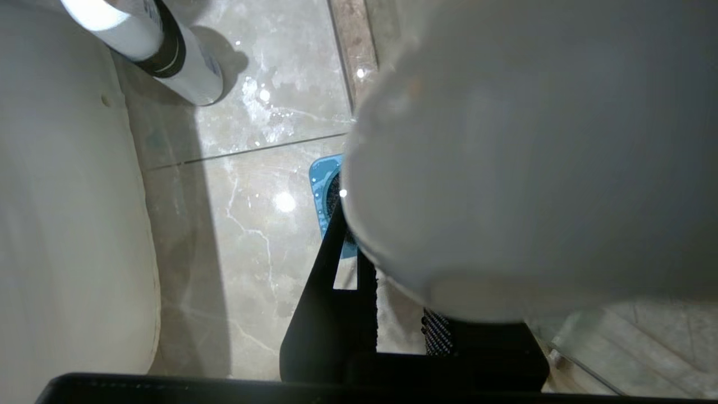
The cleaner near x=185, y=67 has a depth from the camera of 38.6 cm.
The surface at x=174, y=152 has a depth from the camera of 49.4 cm.
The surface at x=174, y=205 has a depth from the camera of 49.5 cm.
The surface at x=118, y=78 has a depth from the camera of 48.6 cm.
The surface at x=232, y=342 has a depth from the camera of 50.7 cm.
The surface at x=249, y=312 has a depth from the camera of 50.8 cm.
